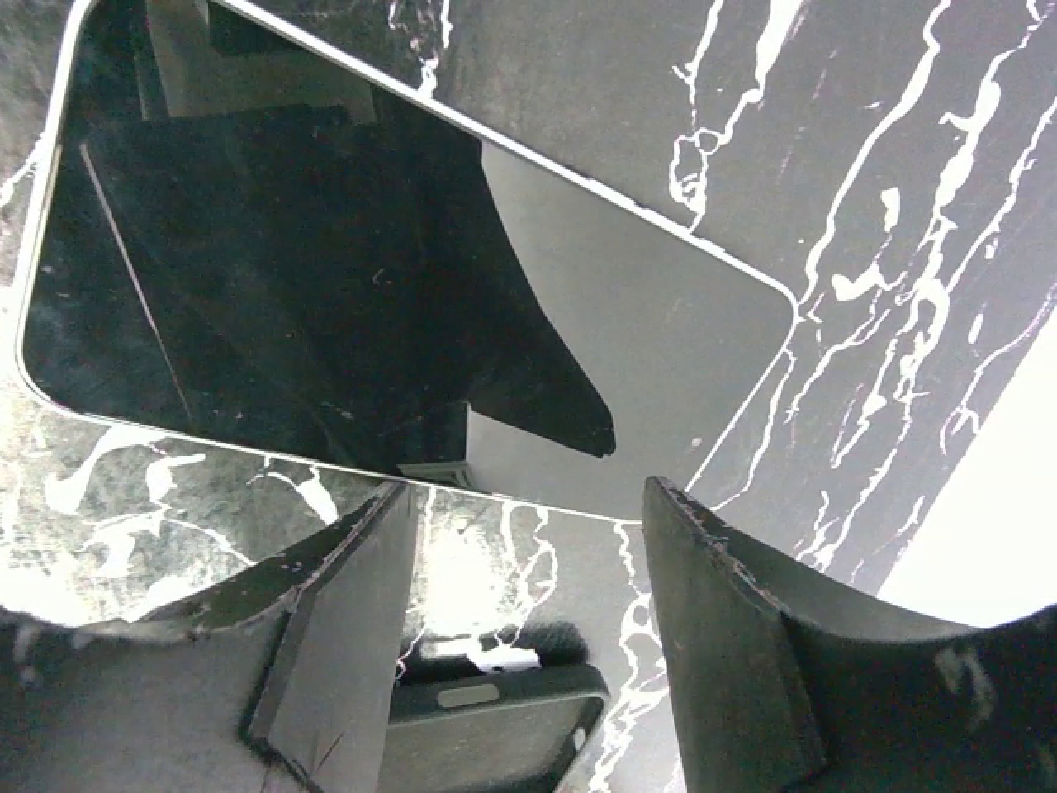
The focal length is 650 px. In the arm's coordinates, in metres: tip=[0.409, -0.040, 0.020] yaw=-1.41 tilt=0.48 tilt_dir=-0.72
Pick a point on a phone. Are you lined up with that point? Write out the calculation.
Phone: at (291, 260)
Where the gripper would land: (509, 458)
Gap right in the picture ≈ -0.039 m
Gap up in the picture ≈ 0.057 m
Picture right, in the arm's axes = (cos(yaw), sin(yaw)) = (cos(-1.41), sin(-1.41)) = (0.160, -0.987)
Picture up, in the arm's axes = (-sin(yaw), cos(yaw)) = (0.987, 0.160)
Move = gap right × picture right + gap up × picture up = -0.039 × (0.160, -0.987) + 0.057 × (0.987, 0.160) = (0.050, 0.048) m
New position = tip + move = (0.409, -0.040) + (0.050, 0.048) = (0.459, 0.008) m
Length of the move = √(0.050² + 0.048²) = 0.069 m
Lined up (within 0.02 m)? 0.069 ≥ 0.02, so no
